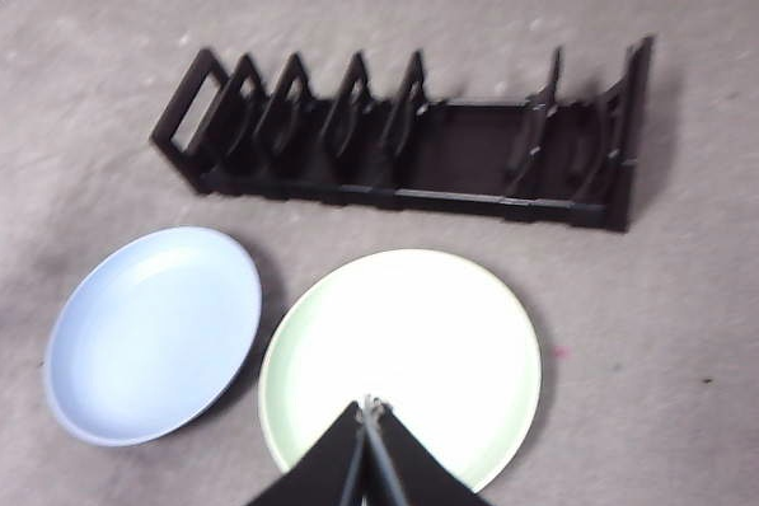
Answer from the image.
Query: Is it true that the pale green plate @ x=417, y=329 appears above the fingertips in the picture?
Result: Yes.
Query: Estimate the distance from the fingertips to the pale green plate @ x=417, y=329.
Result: Approximately 30.7 cm.
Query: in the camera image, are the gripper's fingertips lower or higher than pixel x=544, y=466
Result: Higher.
